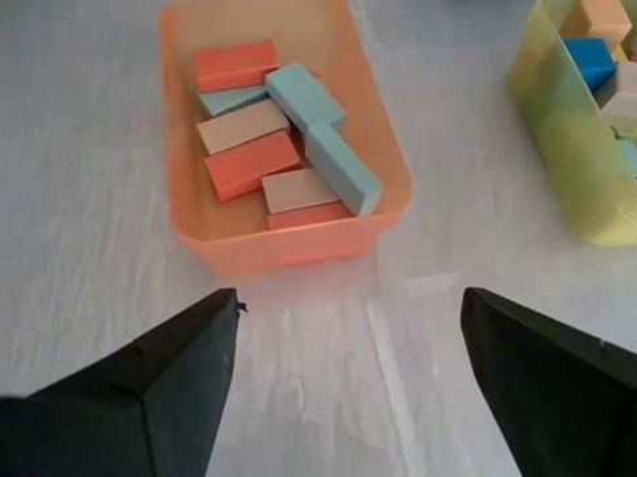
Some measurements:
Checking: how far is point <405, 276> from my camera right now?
11.0 in.
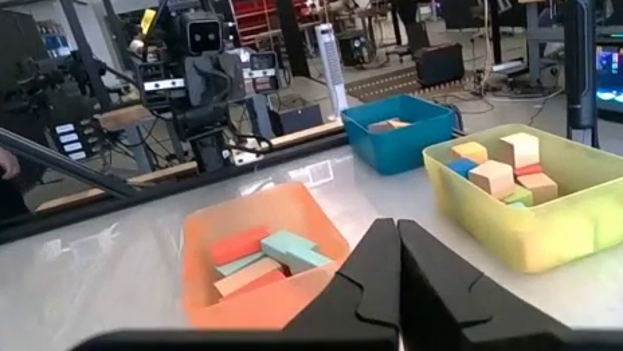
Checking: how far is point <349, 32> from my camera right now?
159.5 in.
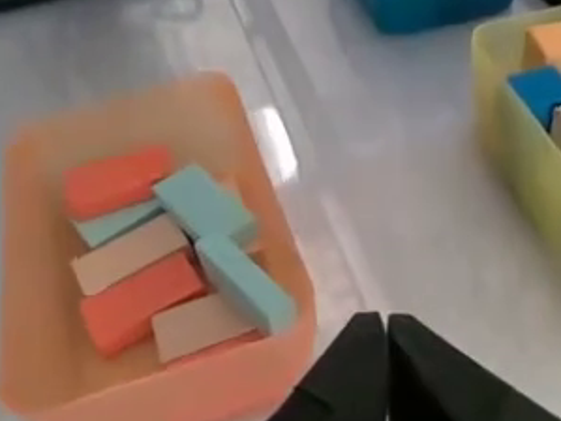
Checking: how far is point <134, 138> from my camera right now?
14.3 in.
